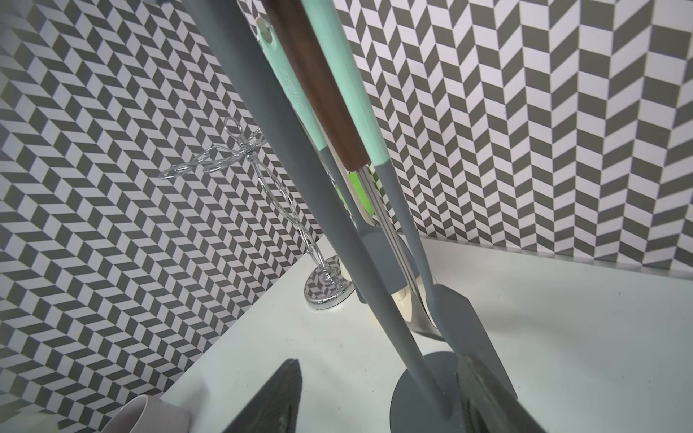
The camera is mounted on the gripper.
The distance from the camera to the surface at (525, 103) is 30.2 cm.
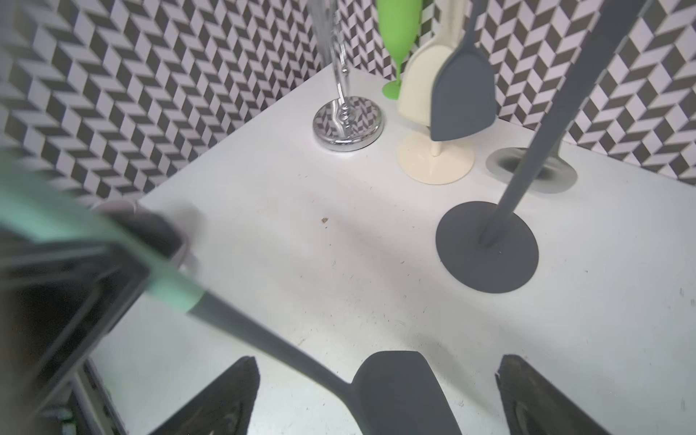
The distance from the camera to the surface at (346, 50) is 63.1 cm.
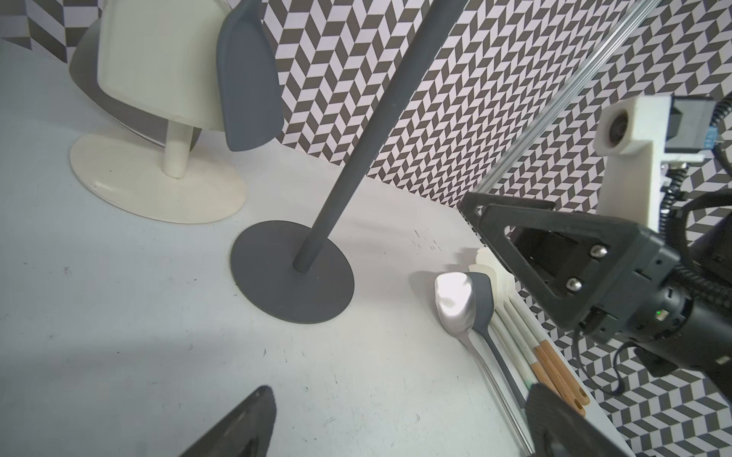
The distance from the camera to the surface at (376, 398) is 26.2 cm.
